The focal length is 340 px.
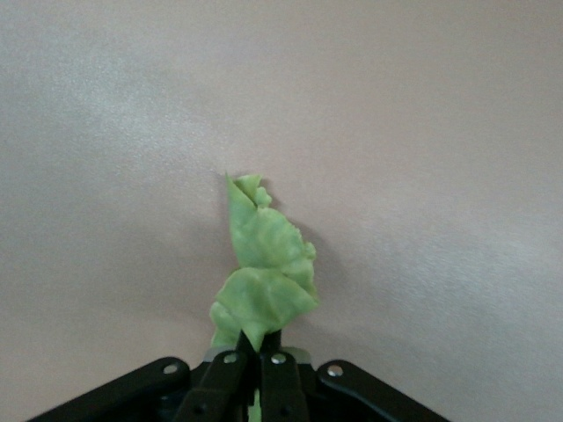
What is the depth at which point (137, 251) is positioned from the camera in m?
0.173

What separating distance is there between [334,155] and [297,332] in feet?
0.304

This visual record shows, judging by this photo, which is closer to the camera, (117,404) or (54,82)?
(117,404)

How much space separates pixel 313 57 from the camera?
0.168m

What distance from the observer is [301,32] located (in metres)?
0.167

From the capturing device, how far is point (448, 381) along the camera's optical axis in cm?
17.9

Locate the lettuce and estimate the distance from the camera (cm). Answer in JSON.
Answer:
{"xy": [261, 273], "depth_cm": 14.2}

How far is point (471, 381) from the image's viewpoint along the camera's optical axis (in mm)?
179

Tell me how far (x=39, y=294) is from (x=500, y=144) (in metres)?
0.248

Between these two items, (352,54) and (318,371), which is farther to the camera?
(352,54)

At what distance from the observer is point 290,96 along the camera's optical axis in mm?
169

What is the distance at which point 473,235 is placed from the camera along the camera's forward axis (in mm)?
174

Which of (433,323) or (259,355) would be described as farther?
(433,323)

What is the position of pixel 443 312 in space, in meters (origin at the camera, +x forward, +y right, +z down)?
(0.177, 0.083, 0.051)

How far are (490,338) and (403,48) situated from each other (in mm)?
156

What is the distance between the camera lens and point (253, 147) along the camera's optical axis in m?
0.170

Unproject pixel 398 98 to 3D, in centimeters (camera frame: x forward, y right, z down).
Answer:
(17.0, 5.7, -5.8)

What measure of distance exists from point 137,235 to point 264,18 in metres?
0.125
